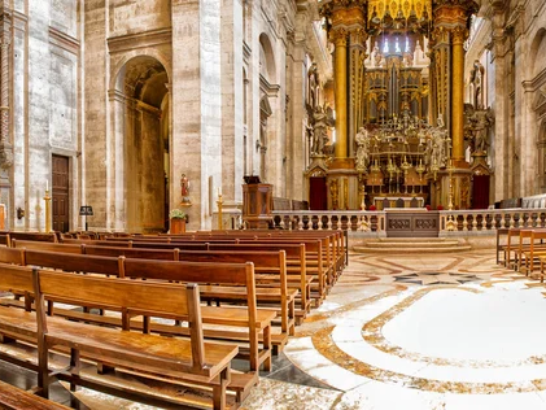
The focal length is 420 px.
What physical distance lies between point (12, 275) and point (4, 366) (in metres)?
0.88

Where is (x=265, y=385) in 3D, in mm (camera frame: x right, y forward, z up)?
(-44, 2601, -1112)

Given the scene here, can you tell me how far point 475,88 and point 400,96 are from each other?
5.85 meters

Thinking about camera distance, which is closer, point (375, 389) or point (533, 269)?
point (375, 389)

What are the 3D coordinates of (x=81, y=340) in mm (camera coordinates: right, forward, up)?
(-932, 2116, -661)

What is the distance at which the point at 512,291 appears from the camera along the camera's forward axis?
5.24 metres

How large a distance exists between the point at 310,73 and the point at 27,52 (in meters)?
15.4

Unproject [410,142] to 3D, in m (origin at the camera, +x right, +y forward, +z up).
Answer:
(7.02, 21.11, 3.20)

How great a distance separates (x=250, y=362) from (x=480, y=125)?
2257cm

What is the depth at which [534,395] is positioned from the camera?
2.35 metres

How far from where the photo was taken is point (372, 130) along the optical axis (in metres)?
22.3

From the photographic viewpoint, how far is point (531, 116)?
57.8 ft

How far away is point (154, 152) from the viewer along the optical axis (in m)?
18.3

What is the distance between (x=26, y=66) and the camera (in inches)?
519

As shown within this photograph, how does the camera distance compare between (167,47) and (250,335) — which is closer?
(250,335)

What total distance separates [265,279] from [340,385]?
5.56 feet

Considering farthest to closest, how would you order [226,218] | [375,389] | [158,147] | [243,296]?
1. [158,147]
2. [226,218]
3. [243,296]
4. [375,389]

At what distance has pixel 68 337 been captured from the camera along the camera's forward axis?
84.6 inches

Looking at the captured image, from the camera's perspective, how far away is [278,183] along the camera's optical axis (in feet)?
60.9

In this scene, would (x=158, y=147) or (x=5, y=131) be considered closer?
(x=5, y=131)

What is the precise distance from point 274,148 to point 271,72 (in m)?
3.38

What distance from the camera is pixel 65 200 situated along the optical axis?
592 inches

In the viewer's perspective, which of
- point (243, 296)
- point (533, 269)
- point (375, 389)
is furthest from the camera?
point (533, 269)
